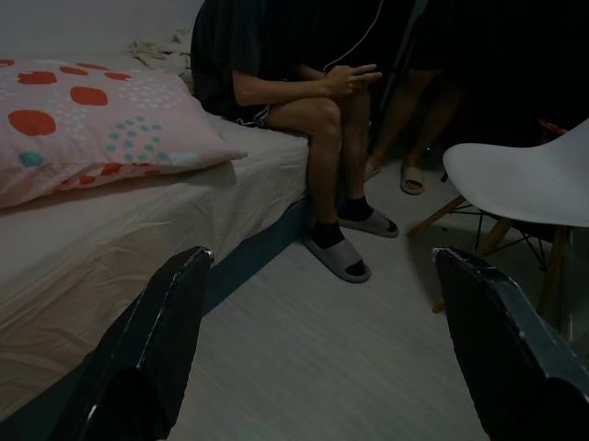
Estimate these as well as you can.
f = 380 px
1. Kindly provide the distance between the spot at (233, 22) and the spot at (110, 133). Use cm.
51.0
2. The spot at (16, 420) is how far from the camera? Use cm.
61.6
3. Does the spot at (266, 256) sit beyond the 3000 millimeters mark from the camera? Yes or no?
no
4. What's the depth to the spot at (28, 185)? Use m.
0.578
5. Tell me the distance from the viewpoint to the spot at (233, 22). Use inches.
38.3
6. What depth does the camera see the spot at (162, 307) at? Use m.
0.078
